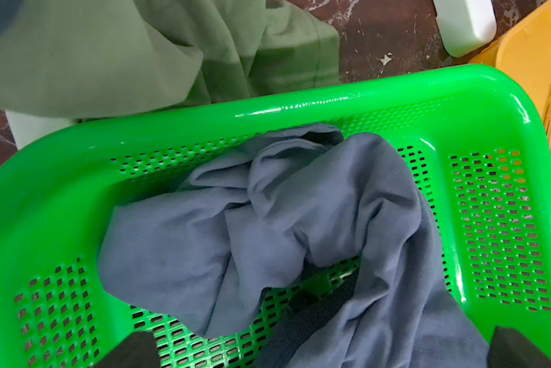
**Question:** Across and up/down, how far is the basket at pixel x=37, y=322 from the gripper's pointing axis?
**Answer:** left 0.144 m and down 0.067 m

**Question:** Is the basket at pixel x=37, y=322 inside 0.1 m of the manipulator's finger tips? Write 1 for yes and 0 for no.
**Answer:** 0

